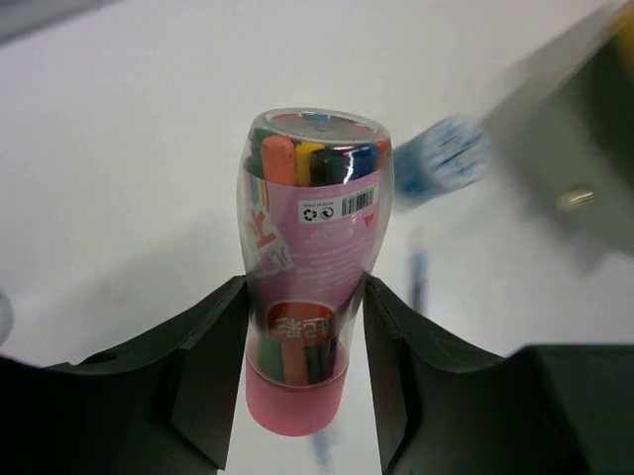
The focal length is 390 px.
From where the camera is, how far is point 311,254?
0.117 m

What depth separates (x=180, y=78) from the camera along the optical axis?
0.332 metres

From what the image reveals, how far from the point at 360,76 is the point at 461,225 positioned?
178 millimetres

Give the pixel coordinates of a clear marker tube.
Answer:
(312, 228)

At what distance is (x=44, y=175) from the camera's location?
30.6cm

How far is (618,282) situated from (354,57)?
38.7 centimetres

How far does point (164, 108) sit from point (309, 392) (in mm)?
281

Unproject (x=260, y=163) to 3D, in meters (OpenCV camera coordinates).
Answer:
(-0.017, -0.021, 0.110)

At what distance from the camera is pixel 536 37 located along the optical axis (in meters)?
0.424

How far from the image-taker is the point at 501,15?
41.4cm

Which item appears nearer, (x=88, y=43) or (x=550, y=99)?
(x=88, y=43)

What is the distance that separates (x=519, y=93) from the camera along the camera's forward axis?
41.7cm

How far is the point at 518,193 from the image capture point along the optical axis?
41.2 cm

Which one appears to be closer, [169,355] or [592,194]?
[169,355]

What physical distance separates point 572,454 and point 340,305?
10.1cm

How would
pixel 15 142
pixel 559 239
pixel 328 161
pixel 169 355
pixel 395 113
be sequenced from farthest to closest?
1. pixel 559 239
2. pixel 395 113
3. pixel 15 142
4. pixel 328 161
5. pixel 169 355

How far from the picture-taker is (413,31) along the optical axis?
1.273 ft

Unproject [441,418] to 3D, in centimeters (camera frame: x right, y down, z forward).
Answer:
(1.7, 2.6, 5.5)
